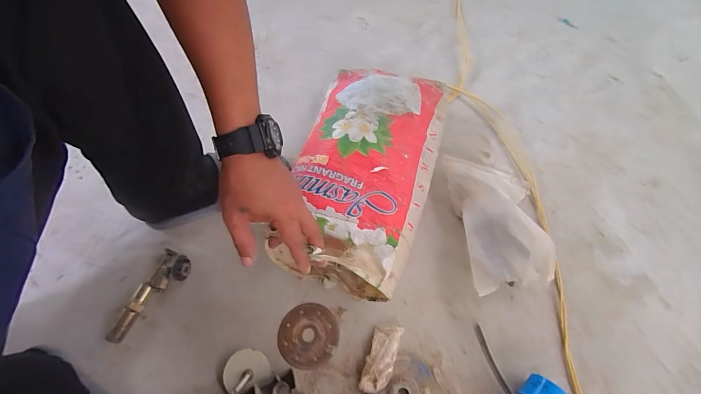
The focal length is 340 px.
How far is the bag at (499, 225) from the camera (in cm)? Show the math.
Opposite edges: (448, 155), (486, 295)
Physical span ≈ 23.3 cm
Span in the image = √((486 − 448)² + (295 − 155)²) = 145 px
Depth = focal length × physical span / span in the image = 340 × 23.3 / 145 = 54.6 cm
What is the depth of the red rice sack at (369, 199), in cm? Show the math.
Opposite edges: (392, 74), (329, 283)
Physical span ≈ 35.2 cm
Span in the image = √((392 − 329)² + (283 − 74)²) = 218 px
Depth = focal length × physical span / span in the image = 340 × 35.2 / 218 = 54.9 cm
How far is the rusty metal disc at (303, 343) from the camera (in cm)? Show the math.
Opposite edges: (307, 302), (307, 370)
Physical span ≈ 10.2 cm
Span in the image = 370 − 302 = 68 px
Depth = focal length × physical span / span in the image = 340 × 10.2 / 68 = 51.0 cm
